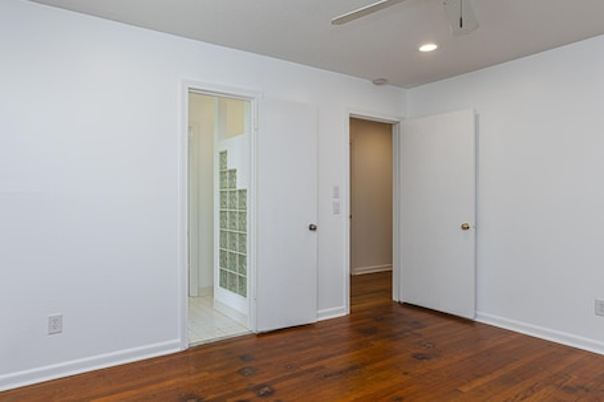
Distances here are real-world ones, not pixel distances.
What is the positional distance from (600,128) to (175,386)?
3.71 m

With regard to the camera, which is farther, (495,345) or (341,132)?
(341,132)

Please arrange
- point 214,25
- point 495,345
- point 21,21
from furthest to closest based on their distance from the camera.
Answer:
point 495,345, point 214,25, point 21,21

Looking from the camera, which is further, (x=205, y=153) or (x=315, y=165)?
(x=205, y=153)

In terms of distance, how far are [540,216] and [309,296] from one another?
84.6 inches

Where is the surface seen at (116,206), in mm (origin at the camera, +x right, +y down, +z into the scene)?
(-1351, 37, 2701)

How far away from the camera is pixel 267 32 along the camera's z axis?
303 centimetres

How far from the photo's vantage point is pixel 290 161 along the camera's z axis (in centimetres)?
366

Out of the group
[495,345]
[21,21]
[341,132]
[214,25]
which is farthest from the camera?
[341,132]

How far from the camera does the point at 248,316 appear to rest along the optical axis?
3579 millimetres

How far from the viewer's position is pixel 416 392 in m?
2.56

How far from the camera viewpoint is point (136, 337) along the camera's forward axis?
280 centimetres

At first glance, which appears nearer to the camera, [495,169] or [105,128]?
[105,128]

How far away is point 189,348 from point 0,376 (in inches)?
49.8

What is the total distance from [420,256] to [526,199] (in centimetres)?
118

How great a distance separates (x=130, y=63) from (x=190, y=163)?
1.92m

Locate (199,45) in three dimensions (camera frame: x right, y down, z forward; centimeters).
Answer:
(-85, -128, 314)

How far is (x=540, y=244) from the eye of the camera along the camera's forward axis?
3.72 m

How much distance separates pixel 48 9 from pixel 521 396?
3.90 meters

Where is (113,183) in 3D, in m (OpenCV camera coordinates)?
(-1.37, -0.13, 2.69)

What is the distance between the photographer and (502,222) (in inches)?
156

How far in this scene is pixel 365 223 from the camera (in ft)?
21.5

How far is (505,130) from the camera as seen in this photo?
393 cm
